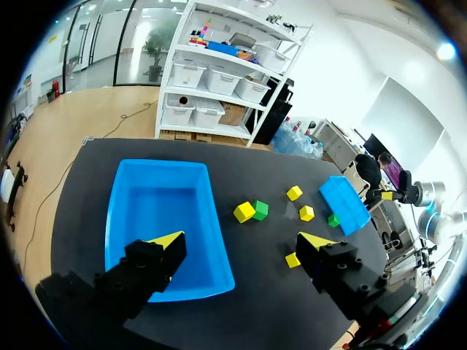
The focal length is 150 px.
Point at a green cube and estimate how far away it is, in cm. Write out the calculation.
Position in the image: (261, 208)
Endpoints: (260, 220), (261, 202)
Size in pixels = √((261 - 260)² + (220 - 202)²) = 18 px
True size ≈ 4.1 cm
Distance = focal length × true size / size in pixels = 150 × 4.1 / 18 = 34.2 cm
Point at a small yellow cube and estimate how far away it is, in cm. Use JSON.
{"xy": [307, 213], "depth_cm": 38.3}
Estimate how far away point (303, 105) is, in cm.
218.0
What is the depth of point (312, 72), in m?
1.761
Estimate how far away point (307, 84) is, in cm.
191.4
